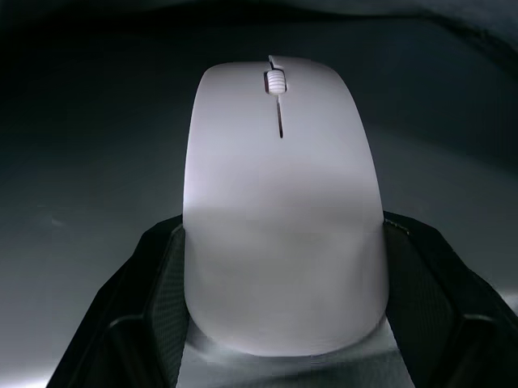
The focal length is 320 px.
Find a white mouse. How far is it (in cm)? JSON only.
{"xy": [286, 278], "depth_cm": 7.9}
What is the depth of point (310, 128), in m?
0.10
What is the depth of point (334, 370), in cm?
9.2
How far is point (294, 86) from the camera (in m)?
0.11
